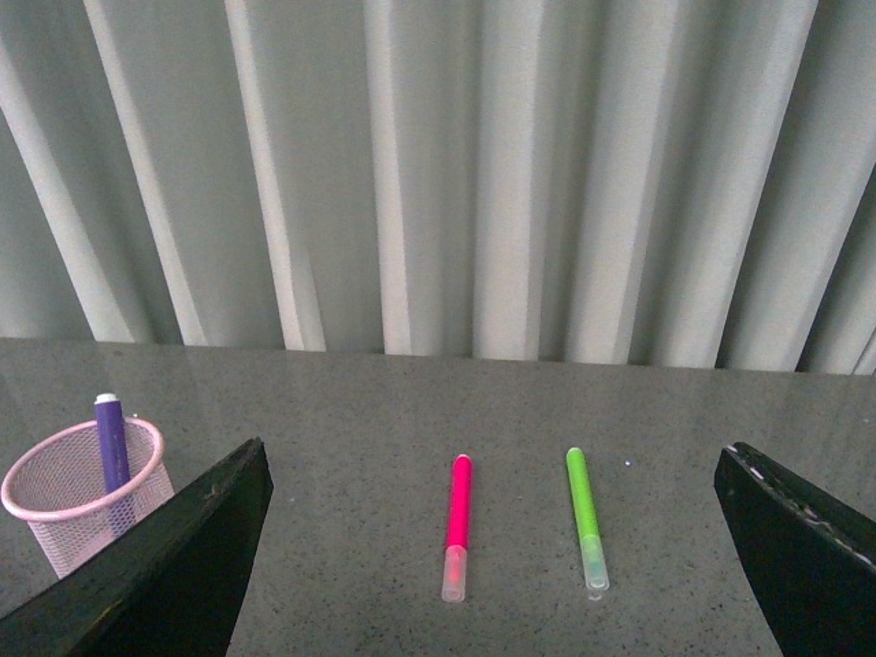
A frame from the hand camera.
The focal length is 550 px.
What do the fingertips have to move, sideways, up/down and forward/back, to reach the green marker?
4.1 inches to the right, then 10.2 inches down, then 8.6 inches forward
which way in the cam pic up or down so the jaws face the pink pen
Down
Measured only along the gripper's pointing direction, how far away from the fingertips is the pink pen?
8.3 inches
